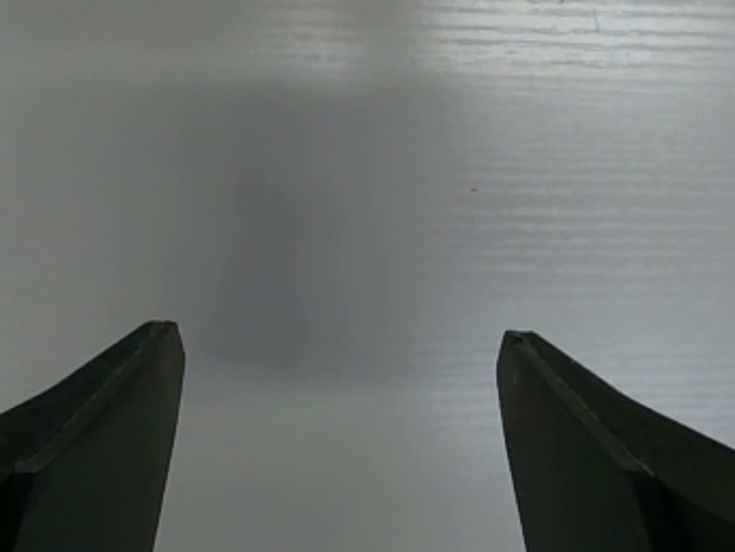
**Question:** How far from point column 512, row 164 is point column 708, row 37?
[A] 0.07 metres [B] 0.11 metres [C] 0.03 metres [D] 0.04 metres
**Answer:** [A]

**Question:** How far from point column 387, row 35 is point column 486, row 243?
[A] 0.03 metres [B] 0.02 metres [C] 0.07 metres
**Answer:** [C]

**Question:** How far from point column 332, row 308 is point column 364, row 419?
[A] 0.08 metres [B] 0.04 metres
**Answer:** [B]

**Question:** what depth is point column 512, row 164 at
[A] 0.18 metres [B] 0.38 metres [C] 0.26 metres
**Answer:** [C]

